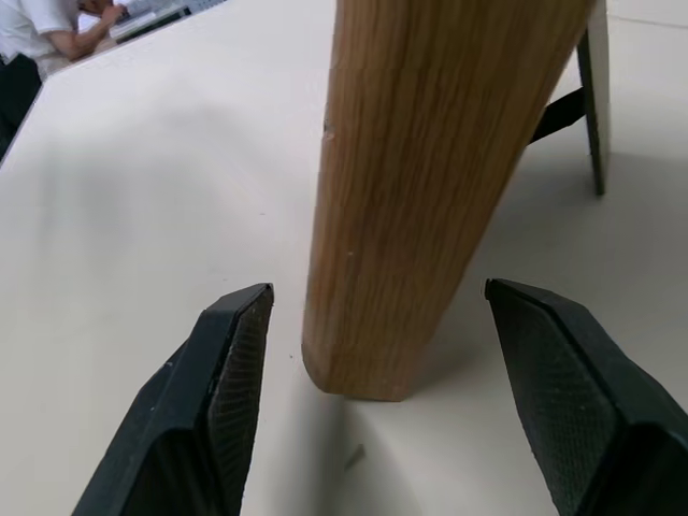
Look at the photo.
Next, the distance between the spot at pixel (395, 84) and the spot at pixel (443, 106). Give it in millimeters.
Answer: ~8 mm
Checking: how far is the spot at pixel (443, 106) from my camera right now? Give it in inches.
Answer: ~2.4 in
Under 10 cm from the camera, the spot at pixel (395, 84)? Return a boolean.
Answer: true
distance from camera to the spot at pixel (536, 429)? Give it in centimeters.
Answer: ~7.7 cm
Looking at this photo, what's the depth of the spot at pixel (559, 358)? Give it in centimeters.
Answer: ~7.0 cm
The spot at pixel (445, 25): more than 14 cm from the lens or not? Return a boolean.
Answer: false
